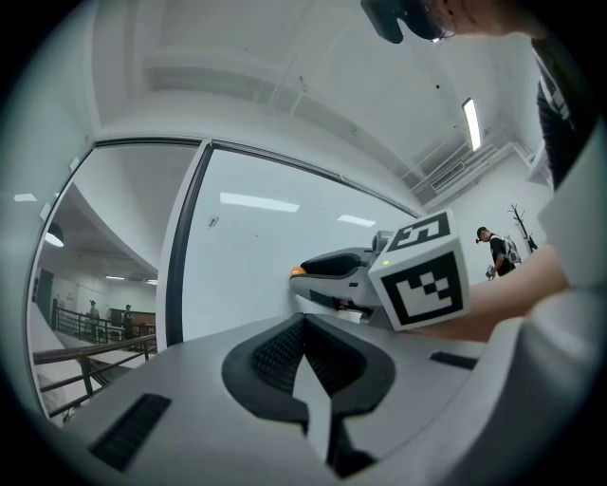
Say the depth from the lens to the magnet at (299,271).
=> Roughly 21.4 cm from the viewpoint.
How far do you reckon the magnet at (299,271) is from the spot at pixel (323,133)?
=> It's about 214.8 cm.
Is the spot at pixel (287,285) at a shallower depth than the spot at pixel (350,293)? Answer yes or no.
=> No.
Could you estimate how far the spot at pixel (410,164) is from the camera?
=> Maybe 238.0 cm.
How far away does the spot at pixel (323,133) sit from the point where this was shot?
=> Depth: 167.3 cm.
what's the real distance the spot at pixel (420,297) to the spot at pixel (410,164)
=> 358.1 cm
